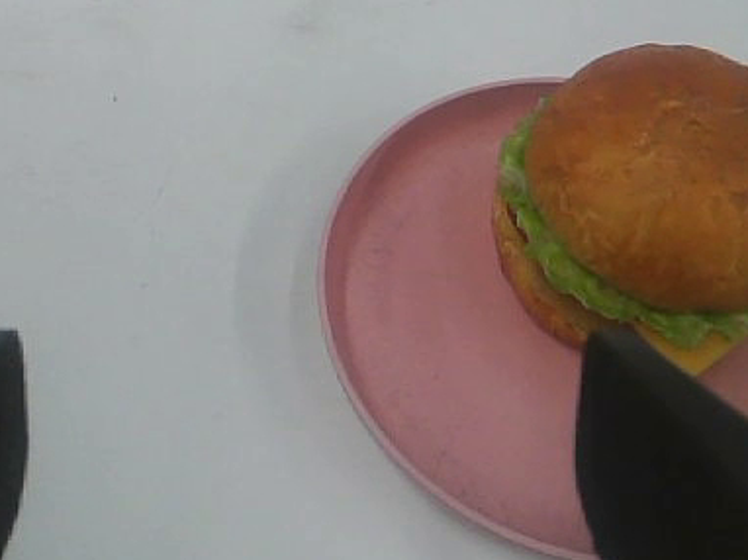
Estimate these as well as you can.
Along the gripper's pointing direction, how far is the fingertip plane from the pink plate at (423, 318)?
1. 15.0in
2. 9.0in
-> 2. 9.0in
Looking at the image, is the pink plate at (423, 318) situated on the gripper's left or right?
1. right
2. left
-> 1. right
